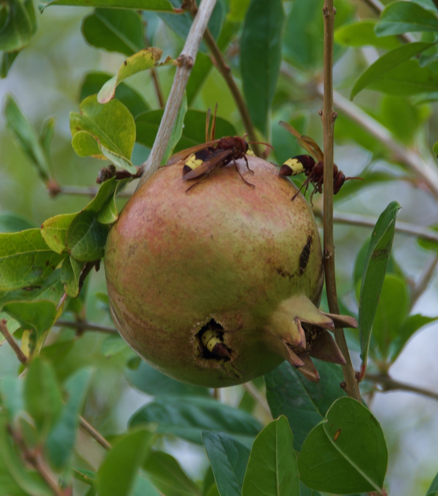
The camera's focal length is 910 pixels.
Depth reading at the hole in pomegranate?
291mm

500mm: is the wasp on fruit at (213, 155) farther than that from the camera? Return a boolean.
False

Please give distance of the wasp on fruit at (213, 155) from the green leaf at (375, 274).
72mm

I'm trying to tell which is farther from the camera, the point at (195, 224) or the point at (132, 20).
The point at (132, 20)

